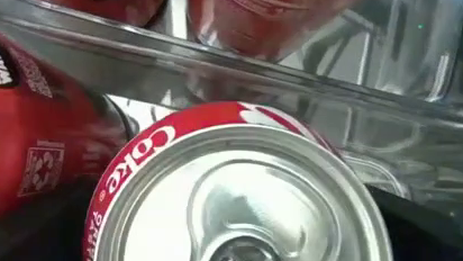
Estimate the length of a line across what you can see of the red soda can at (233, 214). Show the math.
Actual size ≈ 5.8 cm
Edges: (88, 214), (381, 214)
Size in the image = 381 - 88 = 293 px
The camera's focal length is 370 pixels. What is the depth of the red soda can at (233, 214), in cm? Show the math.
Depth = focal length * actual size / size in the image = 370 * 5.8 / 293 = 7.3 cm
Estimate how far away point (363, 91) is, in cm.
17.8
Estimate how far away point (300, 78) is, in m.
0.181
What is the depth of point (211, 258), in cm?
6.6
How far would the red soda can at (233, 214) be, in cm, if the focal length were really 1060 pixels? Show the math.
Depth = focal length * actual size / size in the image = 1060 * 5.8 / 293 = 21.0 cm
